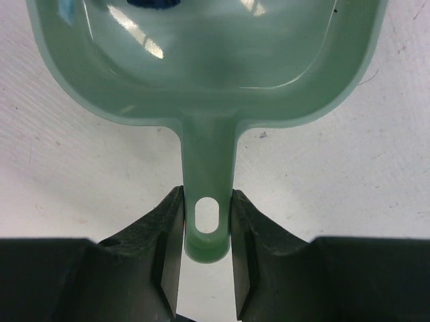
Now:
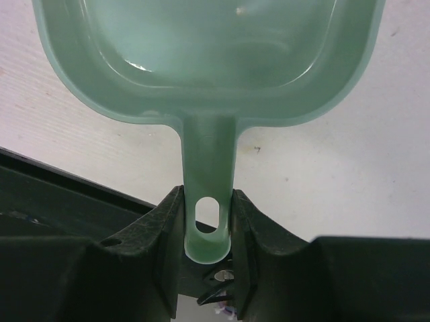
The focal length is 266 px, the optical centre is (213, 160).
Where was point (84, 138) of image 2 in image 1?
hidden
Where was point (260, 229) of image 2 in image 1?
on the gripper
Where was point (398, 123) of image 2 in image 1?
hidden
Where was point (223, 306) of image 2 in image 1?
out of view
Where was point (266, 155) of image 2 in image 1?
hidden
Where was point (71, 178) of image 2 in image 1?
hidden
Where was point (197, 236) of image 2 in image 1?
on the gripper
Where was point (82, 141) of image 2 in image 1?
hidden
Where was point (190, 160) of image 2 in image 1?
moved
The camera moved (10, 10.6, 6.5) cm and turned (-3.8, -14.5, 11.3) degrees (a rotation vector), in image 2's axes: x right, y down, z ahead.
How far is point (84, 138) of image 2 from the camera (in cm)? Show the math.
In image 1: hidden, so can't triangulate
Depth by eye: about 20.3 cm
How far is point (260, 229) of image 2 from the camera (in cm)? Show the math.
In image 1: it moves with the camera, so can't triangulate
Depth by eye: about 8.7 cm
